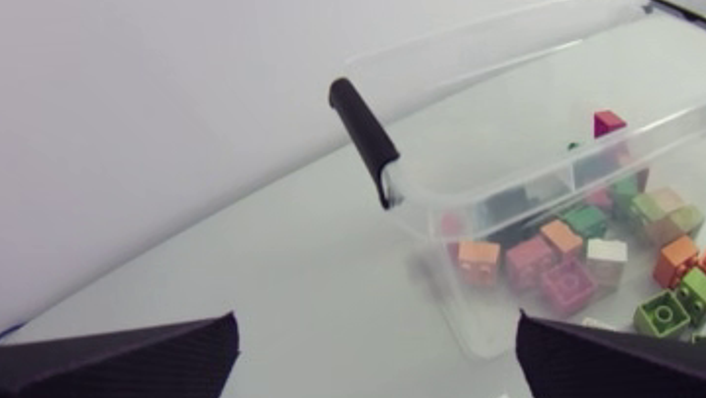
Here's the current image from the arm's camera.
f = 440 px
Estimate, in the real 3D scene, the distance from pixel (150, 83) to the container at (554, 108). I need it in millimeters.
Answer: 405
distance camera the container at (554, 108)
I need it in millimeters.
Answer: 361
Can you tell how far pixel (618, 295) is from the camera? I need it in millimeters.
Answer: 298
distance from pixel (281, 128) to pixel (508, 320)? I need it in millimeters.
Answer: 362
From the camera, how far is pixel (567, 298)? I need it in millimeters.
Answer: 274
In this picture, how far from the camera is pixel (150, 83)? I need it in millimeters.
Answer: 433
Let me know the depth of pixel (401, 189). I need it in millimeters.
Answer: 189
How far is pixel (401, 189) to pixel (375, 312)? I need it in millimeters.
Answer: 195
